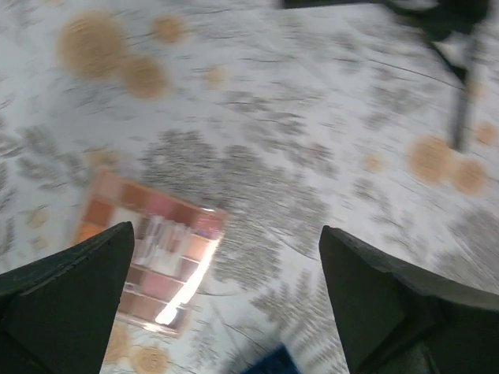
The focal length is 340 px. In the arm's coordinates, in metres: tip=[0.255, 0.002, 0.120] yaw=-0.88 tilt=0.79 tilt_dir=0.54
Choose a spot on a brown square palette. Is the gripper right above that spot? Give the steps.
Brown square palette: at (177, 227)
Spot straight below the gripper: (204, 202)
Error right in the image: about -0.021 m
Error up in the image: about -0.019 m
Image right, in the arm's axes = (cos(yaw), sin(yaw)) = (cos(-0.88), sin(-0.88)) = (0.637, -0.771)
Image up, in the arm's axes = (-sin(yaw), cos(yaw)) = (0.771, 0.637)
Move = error right * image right + error up * image up = -0.021 * (0.637, -0.771) + (-0.019) * (0.771, 0.637) = (-0.028, 0.004) m
Goal = tip + move = (0.255, 0.002) + (-0.028, 0.004) = (0.227, 0.006) m
Distance to move = sqrt((-0.028)^2 + 0.004^2) = 0.028 m
Lined up (within 0.02 m)? 0.028 >= 0.02, so no
